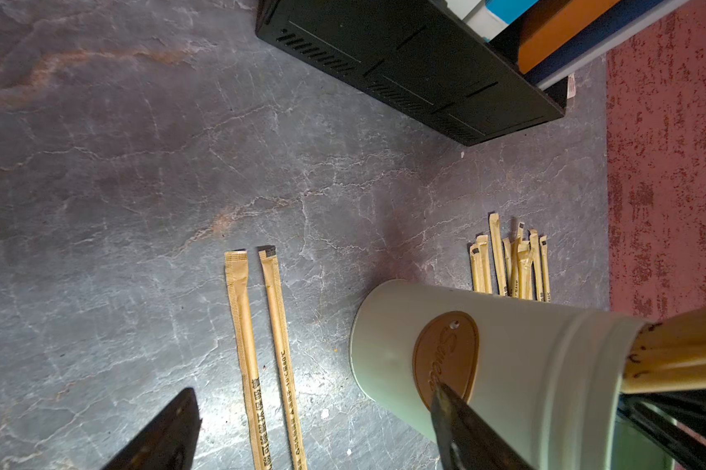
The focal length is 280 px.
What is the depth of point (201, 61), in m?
0.180
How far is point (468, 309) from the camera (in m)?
0.180
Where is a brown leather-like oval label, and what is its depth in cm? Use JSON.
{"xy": [446, 347], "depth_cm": 17.0}
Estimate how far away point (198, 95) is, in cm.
17.9
